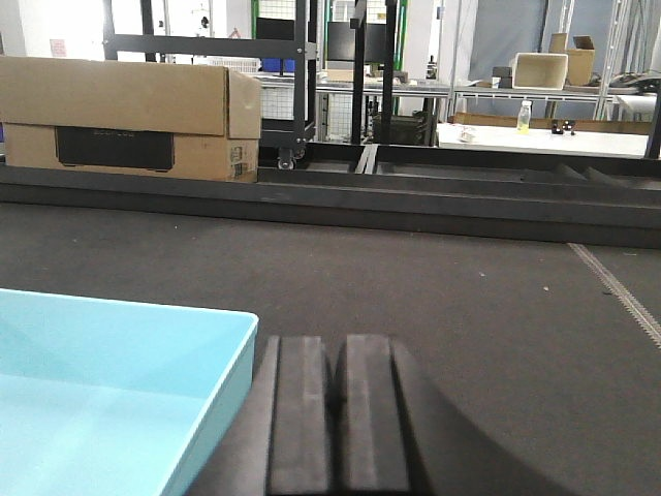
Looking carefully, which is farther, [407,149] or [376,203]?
[407,149]

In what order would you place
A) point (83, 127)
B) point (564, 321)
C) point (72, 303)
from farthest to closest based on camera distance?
point (83, 127)
point (564, 321)
point (72, 303)

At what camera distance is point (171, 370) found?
51.3 cm

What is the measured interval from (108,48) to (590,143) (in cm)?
184.9

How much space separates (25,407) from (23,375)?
0.179 feet

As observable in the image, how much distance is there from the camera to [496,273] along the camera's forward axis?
0.815 meters

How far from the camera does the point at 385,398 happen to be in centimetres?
9.1

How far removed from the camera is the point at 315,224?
1001 mm

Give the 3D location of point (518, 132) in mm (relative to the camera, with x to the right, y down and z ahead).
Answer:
(843, -446, 2294)

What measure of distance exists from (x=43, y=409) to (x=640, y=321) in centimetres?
71.7

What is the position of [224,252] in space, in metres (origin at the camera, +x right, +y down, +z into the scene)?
(-0.179, 0.035, 0.865)

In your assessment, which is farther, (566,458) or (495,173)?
(495,173)

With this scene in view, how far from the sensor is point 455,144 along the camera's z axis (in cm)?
204.5

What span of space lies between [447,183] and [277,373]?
1.151 metres

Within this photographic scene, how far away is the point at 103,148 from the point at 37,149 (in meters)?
0.138

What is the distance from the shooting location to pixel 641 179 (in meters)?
1.736

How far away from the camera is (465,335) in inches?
25.32

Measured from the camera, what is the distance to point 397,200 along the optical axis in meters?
0.957

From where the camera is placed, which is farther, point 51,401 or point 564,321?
point 564,321

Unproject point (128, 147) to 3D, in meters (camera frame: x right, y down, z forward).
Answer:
(-0.400, -0.169, 1.017)

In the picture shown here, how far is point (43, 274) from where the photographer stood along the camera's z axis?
0.771 metres

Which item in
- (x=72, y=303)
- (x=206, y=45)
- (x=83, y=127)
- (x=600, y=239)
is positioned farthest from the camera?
(x=206, y=45)

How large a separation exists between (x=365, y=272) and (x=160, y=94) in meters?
0.531
